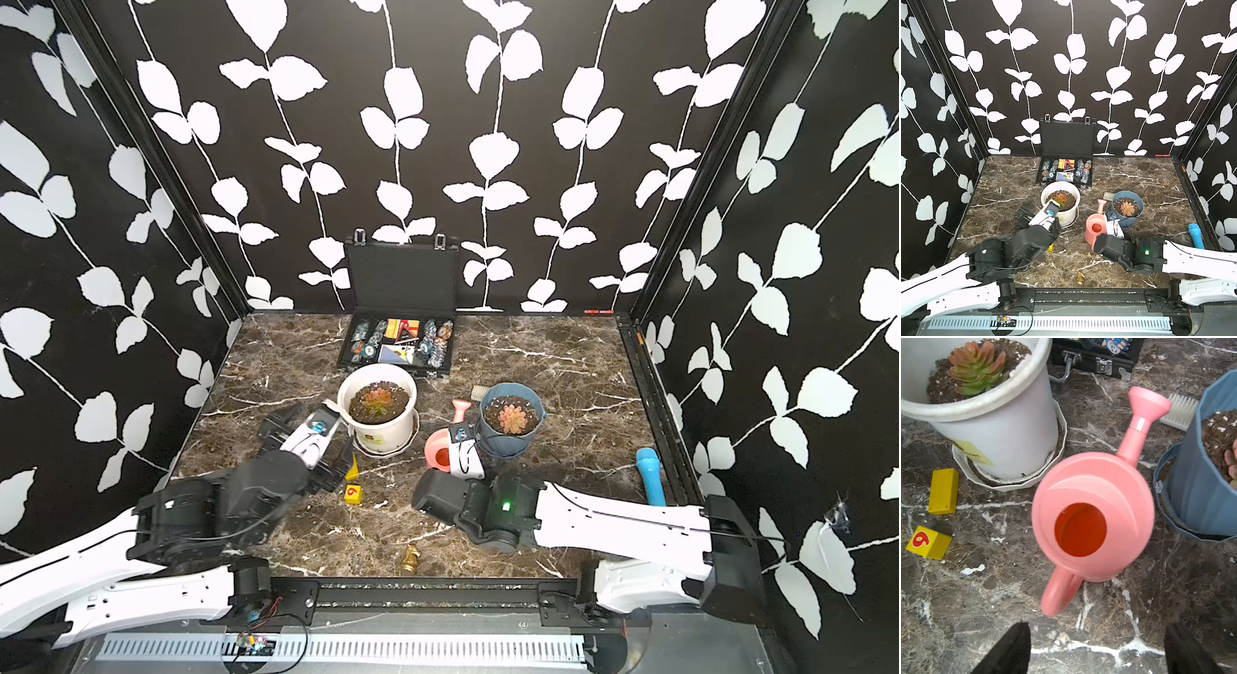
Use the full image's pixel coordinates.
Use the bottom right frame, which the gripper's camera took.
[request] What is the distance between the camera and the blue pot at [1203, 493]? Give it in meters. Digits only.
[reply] 0.17
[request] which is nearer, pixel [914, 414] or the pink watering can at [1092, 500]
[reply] pink watering can at [1092, 500]
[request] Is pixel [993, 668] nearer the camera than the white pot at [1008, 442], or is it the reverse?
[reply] pixel [993, 668]
